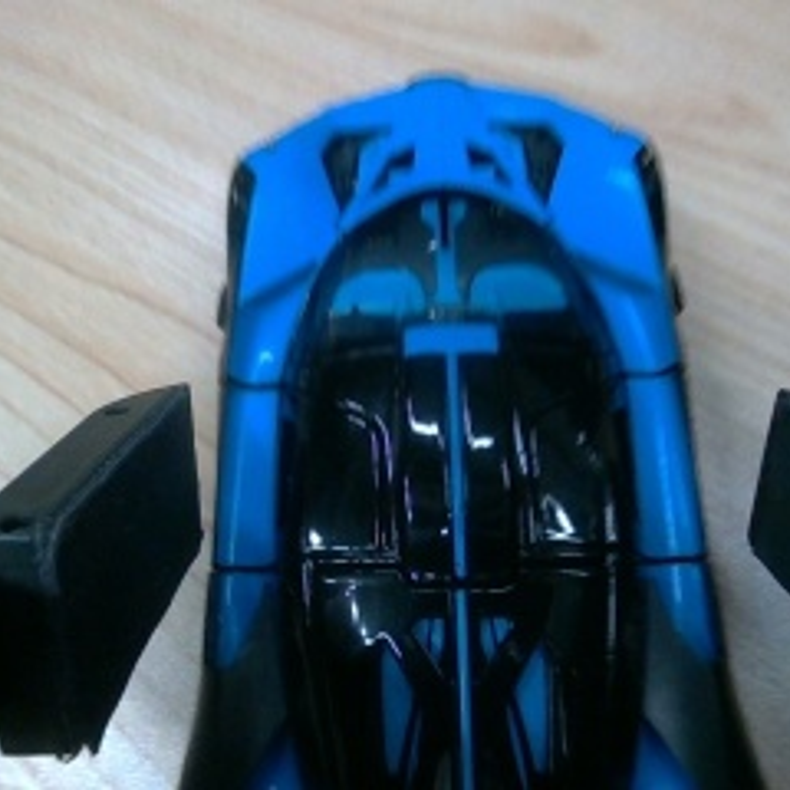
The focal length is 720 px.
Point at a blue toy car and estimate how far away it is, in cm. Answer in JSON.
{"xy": [465, 633], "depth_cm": 7.6}
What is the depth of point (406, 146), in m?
0.095
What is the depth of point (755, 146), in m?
0.138
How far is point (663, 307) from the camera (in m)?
0.088
